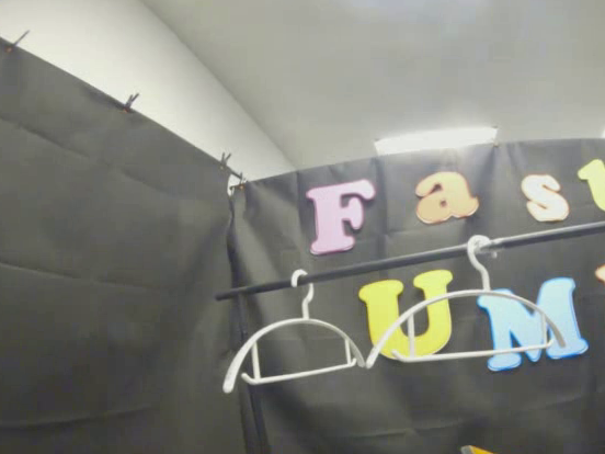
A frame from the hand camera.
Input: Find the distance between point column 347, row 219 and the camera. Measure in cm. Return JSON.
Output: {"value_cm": 147.9}
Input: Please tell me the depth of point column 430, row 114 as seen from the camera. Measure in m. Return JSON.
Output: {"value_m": 2.801}
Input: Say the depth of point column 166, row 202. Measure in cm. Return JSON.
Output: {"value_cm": 133.5}
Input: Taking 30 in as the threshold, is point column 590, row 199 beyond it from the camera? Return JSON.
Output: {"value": true}
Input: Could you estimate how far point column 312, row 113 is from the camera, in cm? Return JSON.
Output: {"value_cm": 303.7}
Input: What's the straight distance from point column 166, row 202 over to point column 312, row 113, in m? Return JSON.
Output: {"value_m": 2.086}
